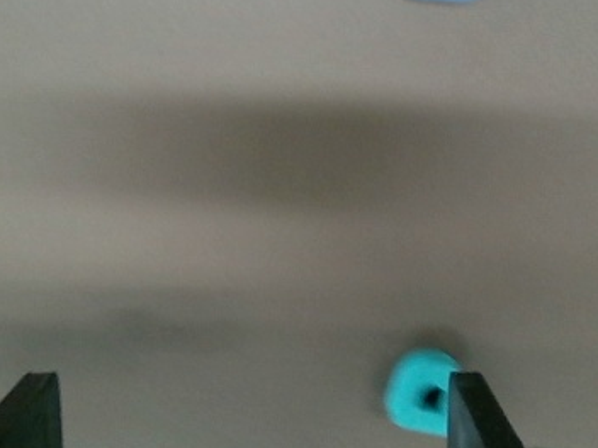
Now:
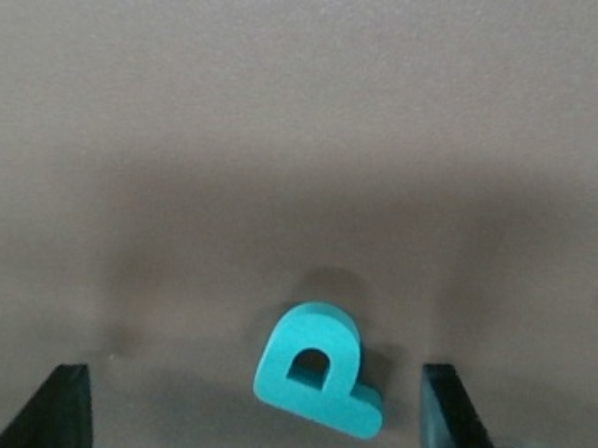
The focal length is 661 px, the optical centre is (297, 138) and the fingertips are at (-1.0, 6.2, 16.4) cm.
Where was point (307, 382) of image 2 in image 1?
[428, 409]
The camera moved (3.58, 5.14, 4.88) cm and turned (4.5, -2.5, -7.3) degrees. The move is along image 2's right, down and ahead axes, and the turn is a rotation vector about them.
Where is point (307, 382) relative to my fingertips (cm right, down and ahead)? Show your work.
In image 1: (428, 409)
Lens distortion: small
Corrected for the turn = (428, 409) rotated by (-4.5, 2.5, 7.3) degrees = (423, 492)
Shift in x = 423 − 307 = 116 px
Pixels from centre = 423 − 297 = 126 px
Depth = (focal length × move right − pixels from centre × move ahead) / shift = (661 × 3.58 − 126 × 4.88) / 116 = (2366.38 − 614.88) / 116 = 1751.5 / 116 = 15.1 cm
Right of the camera = (x − centre x) × depth / focal length = (307 − 297) × 15.1 / 661 = 0.2 cm
Down from the camera = (y − centre y) × depth / focal length = (382 − 138) × 15.1 / 661 = 5.6 cm
From the fingertips = (right, down, depth) − fingertips = (0.2, 5.6, 15.1) − (-1.0, 6.2, 16.4) = (1.2, -0.6, -1.3) cm
Between the fingers? yes
